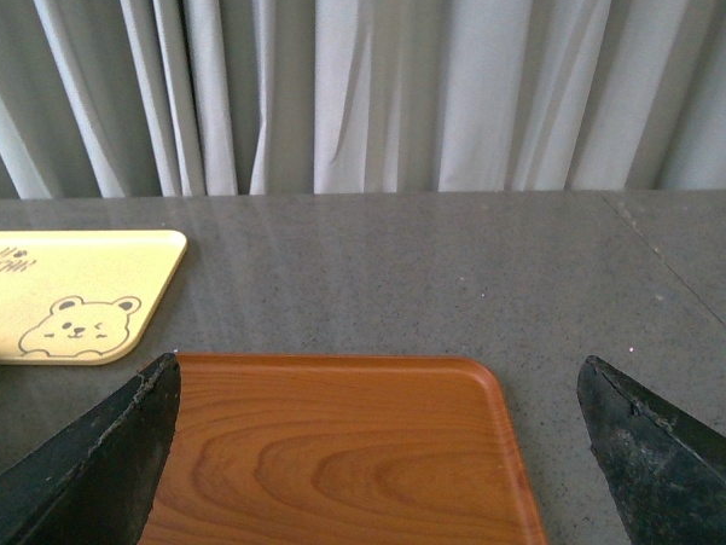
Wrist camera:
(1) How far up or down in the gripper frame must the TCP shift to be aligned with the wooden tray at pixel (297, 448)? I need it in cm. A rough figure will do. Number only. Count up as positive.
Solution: -23
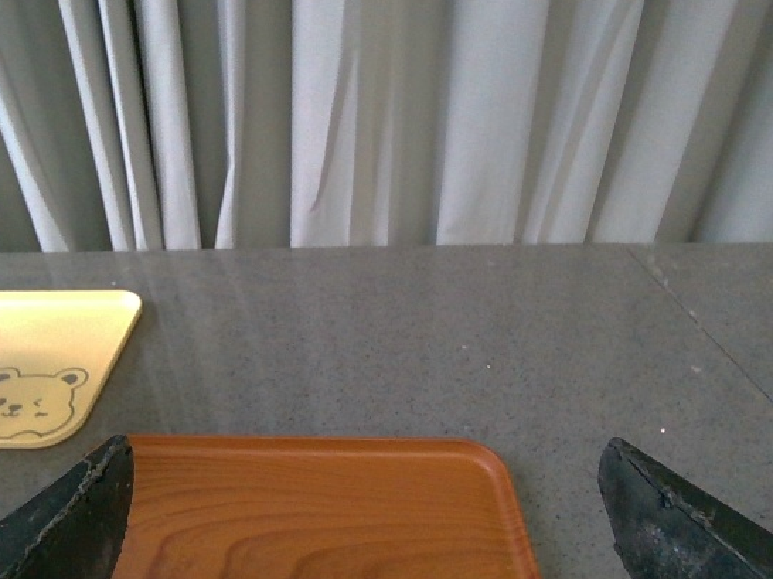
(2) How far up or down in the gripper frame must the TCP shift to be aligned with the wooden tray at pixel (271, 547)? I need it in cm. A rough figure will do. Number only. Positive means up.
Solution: -23
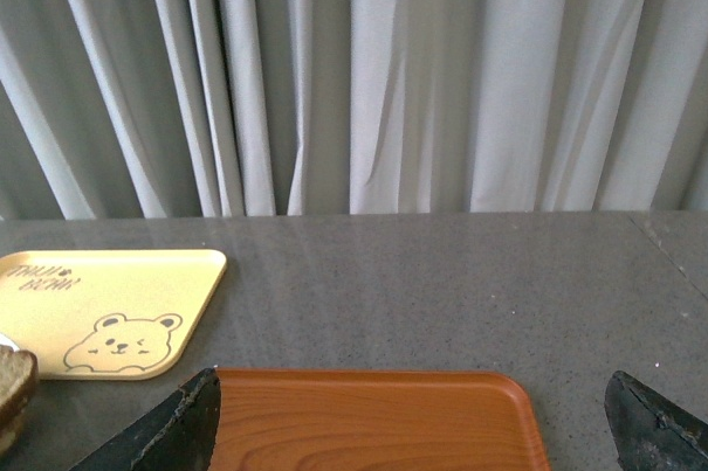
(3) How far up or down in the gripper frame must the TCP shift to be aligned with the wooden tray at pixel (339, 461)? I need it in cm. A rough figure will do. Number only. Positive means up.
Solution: -23
